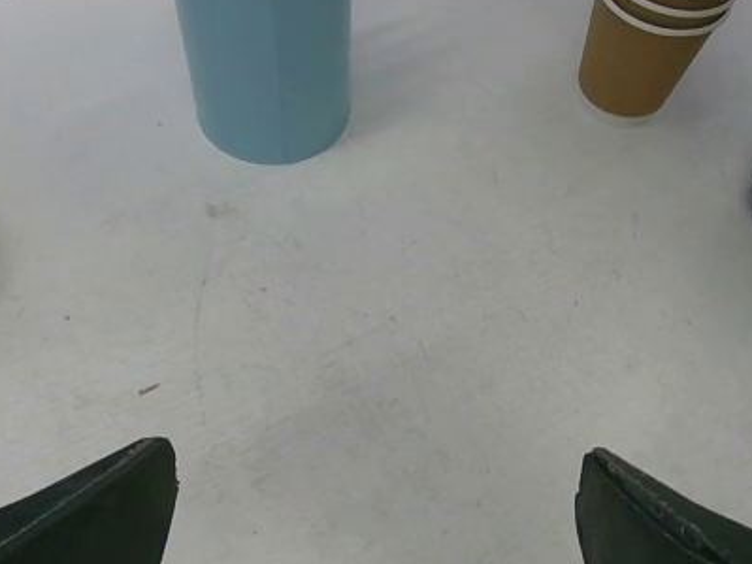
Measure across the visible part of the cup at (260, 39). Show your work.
Physical size ~ 9.6 cm
Edge pixels: (183, 39), (349, 39)
Size in pixels = 349 - 183 = 166 px
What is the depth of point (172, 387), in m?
0.41
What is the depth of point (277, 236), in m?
0.47
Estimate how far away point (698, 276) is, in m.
0.48
